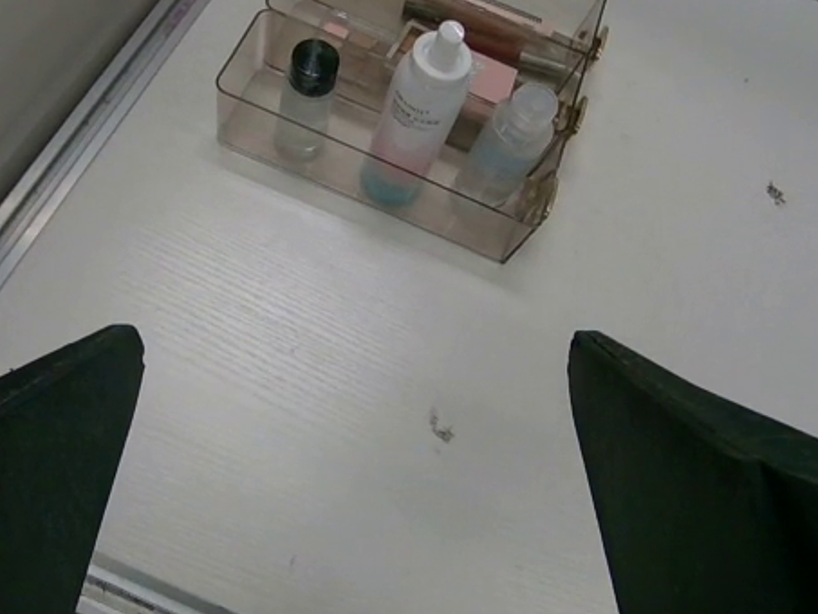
The real width of the black cap at [315, 67] is roughly 2.7 cm.
